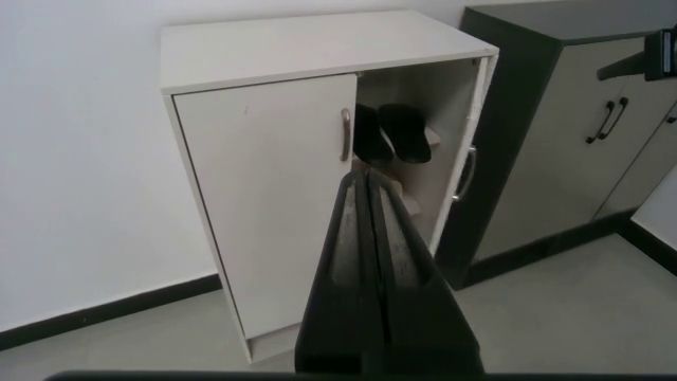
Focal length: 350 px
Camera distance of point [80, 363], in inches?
Maybe 33.8 in.

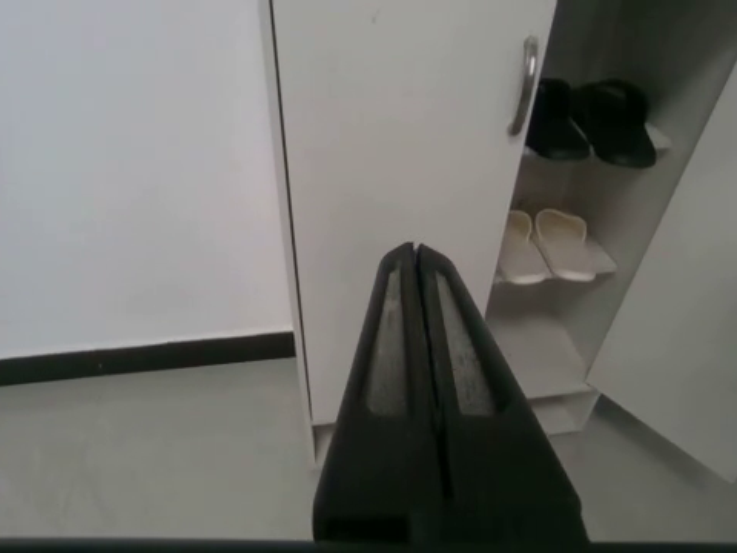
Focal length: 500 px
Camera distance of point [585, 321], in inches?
Maybe 33.5 in.

